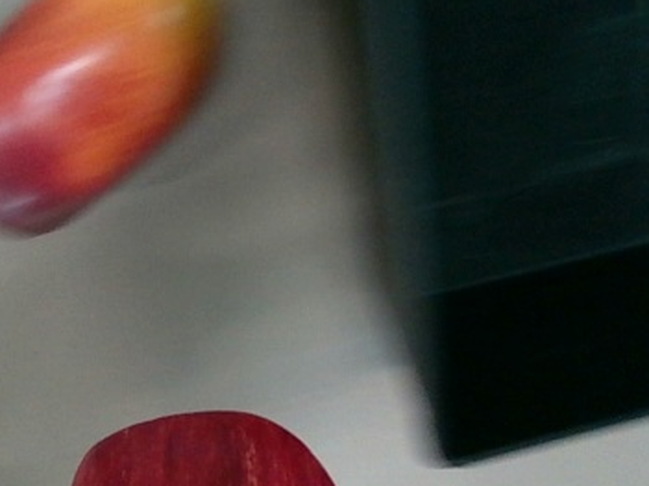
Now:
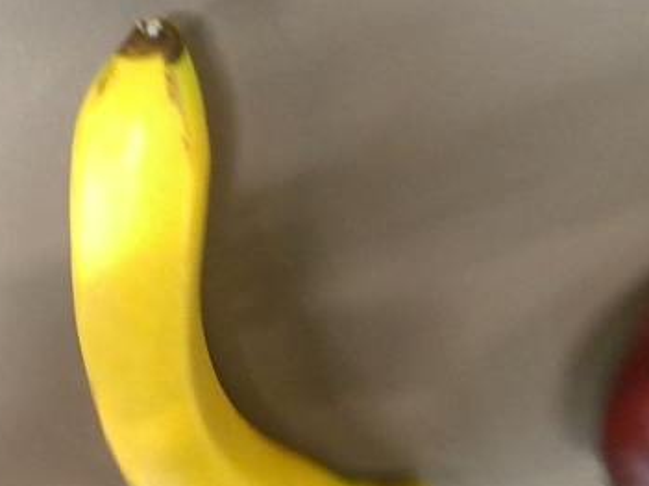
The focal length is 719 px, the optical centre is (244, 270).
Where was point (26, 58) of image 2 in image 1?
out of view
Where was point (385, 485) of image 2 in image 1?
out of view
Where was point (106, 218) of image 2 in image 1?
out of view
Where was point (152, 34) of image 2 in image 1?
out of view
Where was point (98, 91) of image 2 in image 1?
out of view
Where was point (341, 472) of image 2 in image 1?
out of view
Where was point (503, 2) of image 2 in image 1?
out of view
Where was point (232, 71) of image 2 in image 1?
out of view
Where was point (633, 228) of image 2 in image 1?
out of view
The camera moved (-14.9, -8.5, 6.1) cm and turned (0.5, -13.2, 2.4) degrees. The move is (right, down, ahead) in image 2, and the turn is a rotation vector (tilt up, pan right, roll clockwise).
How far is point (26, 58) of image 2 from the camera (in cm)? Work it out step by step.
In image 1: out of view, so can't triangulate
Estimated depth ≈ 19.4 cm
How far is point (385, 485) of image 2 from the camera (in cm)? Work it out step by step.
In image 1: out of view, so can't triangulate
Estimated depth ≈ 26.0 cm
